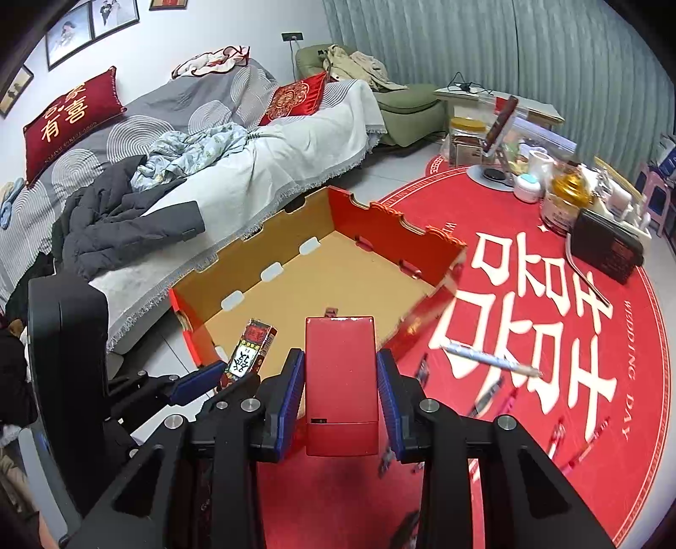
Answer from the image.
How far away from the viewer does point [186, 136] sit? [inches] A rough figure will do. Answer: Point [186, 136] sits about 36 inches away.
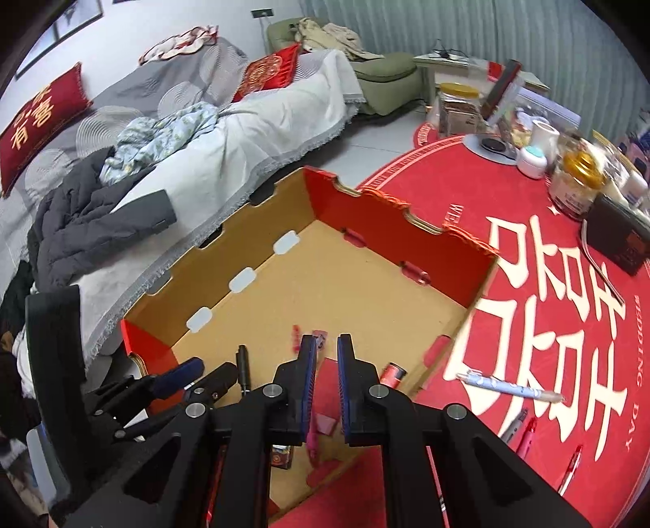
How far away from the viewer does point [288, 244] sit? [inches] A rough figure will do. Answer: Point [288, 244] sits about 13 inches away.
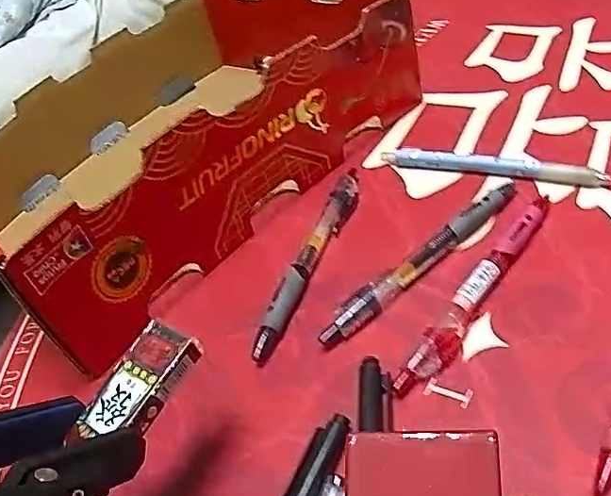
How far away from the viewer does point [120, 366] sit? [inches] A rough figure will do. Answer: Point [120, 366] sits about 8 inches away.
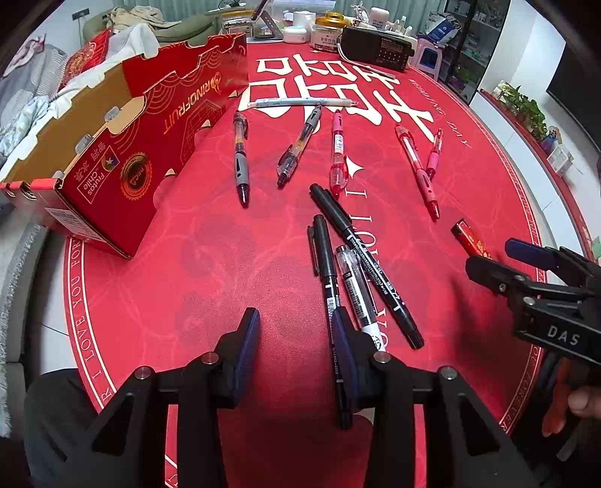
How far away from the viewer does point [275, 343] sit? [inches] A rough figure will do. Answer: Point [275, 343] sits about 5 inches away.
